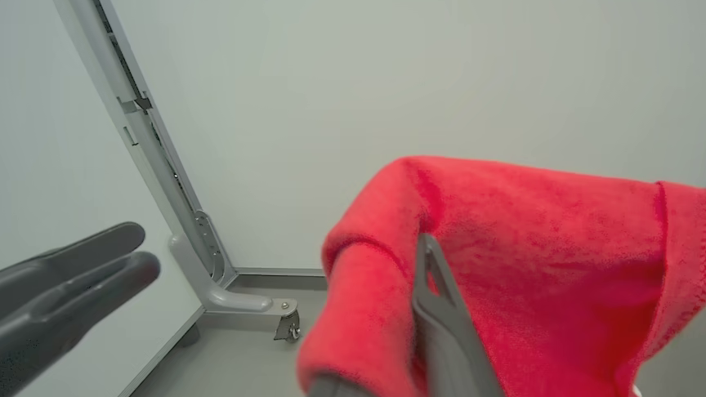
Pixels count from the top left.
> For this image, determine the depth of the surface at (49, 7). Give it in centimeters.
63.0 cm or so.
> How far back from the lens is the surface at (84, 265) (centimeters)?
16.2 cm or so.
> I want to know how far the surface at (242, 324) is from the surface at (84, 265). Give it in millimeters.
816 mm
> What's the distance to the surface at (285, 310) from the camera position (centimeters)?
I'd say 81.5 cm.
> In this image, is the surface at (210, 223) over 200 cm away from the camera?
No.
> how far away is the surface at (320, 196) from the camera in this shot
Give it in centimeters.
The surface at (320, 196) sits about 80.2 cm away.
